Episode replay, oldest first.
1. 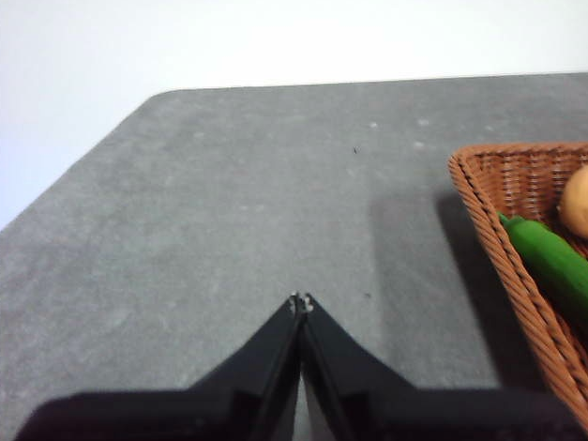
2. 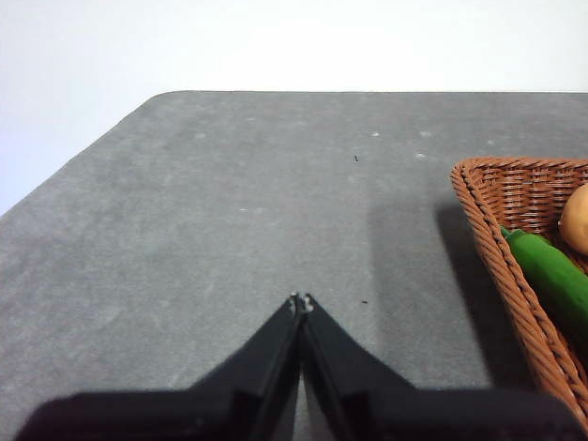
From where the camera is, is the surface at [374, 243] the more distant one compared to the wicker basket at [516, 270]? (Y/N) Y.
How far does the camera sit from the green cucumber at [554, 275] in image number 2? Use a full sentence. Along the camera's viewing axis, the green cucumber at [554, 275] in image number 2 is 26.0 centimeters out.
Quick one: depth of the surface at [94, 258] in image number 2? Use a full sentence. The distance from the camera to the surface at [94, 258] in image number 2 comes out to 35.0 centimeters.
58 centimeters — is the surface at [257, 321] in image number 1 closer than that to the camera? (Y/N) Y.
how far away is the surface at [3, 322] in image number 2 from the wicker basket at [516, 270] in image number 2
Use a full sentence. A string stretched from the wicker basket at [516, 270] in image number 2 to the surface at [3, 322] in image number 2 would measure 32.7 centimeters.
